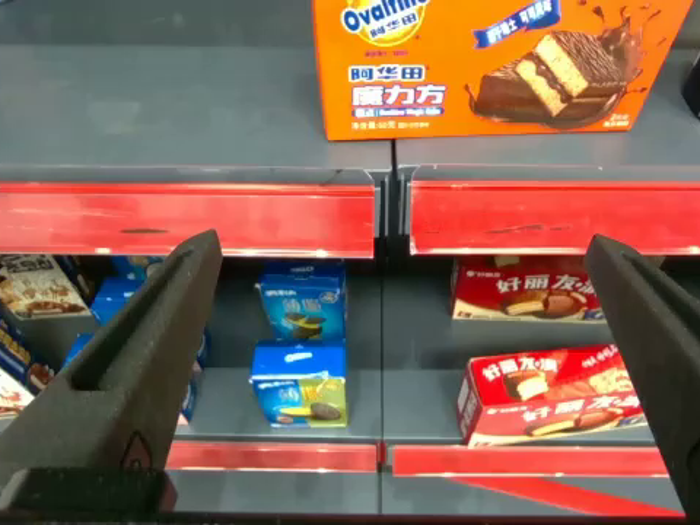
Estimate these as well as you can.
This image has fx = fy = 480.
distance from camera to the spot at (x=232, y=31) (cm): 35.8
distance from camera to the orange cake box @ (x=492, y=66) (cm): 23.7
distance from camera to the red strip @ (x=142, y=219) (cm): 26.5
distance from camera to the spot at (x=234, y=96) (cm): 30.3
